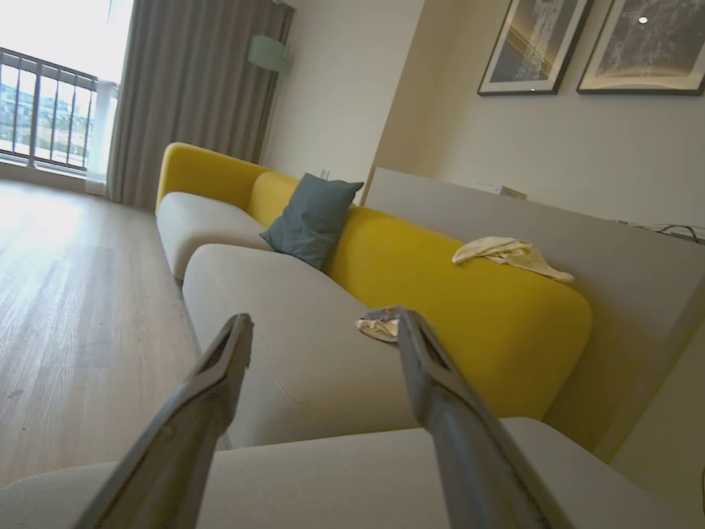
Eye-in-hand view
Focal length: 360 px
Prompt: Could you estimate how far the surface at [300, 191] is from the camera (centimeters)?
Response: 168.5 cm, roughly.

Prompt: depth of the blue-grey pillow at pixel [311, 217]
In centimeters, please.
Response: Depth: 155.2 cm.

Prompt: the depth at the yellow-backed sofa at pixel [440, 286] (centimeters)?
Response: It's about 109.6 cm away.

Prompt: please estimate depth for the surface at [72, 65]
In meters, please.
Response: About 2.513 m.

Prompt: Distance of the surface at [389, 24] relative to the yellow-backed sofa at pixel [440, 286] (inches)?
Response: About 63.4 in, straight-line.

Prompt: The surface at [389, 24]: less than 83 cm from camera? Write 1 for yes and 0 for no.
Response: 0

